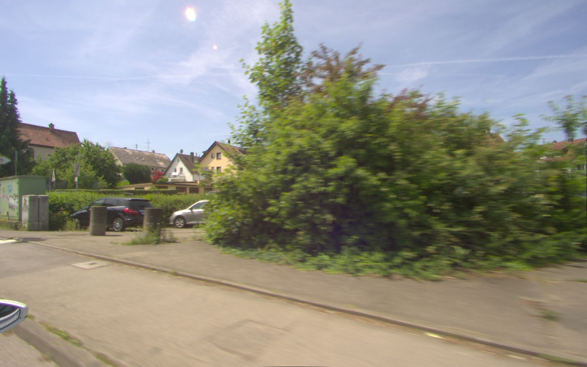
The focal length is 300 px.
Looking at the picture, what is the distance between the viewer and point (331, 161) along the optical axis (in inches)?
253

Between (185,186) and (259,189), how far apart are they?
48.5 metres

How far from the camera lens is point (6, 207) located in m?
13.5

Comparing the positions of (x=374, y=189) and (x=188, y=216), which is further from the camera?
(x=188, y=216)

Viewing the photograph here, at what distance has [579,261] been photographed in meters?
5.69

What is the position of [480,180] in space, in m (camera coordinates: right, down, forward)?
(3.35, -0.15, 5.38)

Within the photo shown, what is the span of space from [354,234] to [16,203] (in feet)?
48.0

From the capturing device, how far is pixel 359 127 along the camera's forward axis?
5.34m

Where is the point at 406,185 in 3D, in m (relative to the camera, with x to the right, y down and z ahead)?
(1.89, -0.06, 5.03)

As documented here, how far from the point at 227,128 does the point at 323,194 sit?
193 inches

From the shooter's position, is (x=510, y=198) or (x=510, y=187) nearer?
(x=510, y=187)

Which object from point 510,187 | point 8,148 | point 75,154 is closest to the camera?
point 510,187

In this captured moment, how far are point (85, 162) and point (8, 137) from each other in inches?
311

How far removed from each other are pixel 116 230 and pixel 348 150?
1194 cm

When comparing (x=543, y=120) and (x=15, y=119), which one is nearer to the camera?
(x=543, y=120)

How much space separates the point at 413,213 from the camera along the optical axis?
510cm

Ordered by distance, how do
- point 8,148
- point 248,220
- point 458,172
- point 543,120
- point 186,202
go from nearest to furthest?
point 458,172, point 248,220, point 543,120, point 186,202, point 8,148

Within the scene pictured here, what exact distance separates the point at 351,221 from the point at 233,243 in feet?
11.0

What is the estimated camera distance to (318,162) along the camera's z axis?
5.72 m

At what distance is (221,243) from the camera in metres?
8.30

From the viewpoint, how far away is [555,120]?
8194mm

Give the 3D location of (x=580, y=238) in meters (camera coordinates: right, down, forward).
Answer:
(6.24, 1.03, 6.53)

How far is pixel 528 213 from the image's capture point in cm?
666
